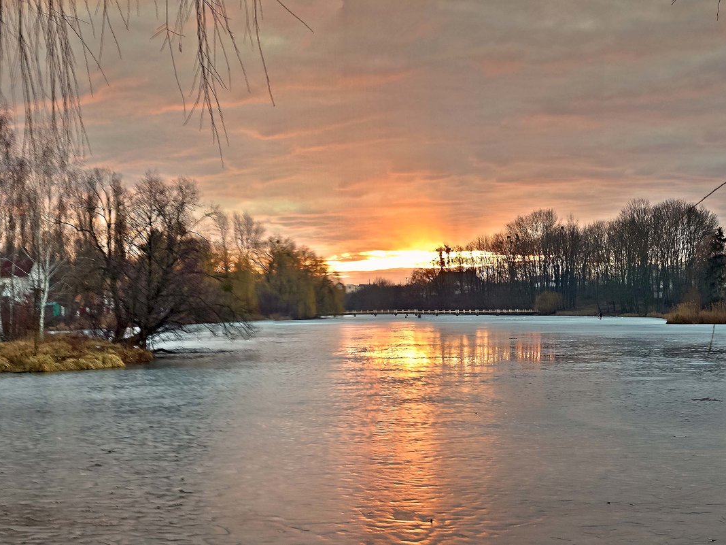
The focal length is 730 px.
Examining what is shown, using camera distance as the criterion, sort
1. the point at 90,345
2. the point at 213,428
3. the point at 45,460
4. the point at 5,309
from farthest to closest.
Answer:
the point at 5,309
the point at 90,345
the point at 213,428
the point at 45,460

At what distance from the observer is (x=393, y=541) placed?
237 inches

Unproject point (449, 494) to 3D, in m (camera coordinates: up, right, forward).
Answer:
(-2.28, 0.89, 7.50)

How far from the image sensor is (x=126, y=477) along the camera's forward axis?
833 centimetres

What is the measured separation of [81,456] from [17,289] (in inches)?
1130

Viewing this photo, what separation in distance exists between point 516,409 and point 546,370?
8.31 meters

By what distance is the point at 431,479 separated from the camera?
815cm

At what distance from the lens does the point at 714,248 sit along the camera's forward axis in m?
78.5

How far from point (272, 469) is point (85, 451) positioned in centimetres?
299

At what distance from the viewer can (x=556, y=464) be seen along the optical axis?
28.5ft

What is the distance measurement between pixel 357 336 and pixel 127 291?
2112 cm

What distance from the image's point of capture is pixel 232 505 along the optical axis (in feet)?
23.4

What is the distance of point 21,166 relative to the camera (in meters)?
17.4

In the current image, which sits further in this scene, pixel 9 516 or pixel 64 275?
pixel 64 275

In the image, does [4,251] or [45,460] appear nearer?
[45,460]

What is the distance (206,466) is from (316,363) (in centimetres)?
1670

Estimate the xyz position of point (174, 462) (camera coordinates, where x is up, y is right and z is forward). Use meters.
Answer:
(-2.38, -2.36, 9.15)

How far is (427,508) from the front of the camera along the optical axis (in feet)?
22.9

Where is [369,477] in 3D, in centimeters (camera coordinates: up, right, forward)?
(-233, 7, 827)

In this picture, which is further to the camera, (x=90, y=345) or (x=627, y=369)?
(x=90, y=345)

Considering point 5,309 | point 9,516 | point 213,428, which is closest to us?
point 9,516

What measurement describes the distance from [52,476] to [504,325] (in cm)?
5892

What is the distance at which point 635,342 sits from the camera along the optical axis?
3470cm
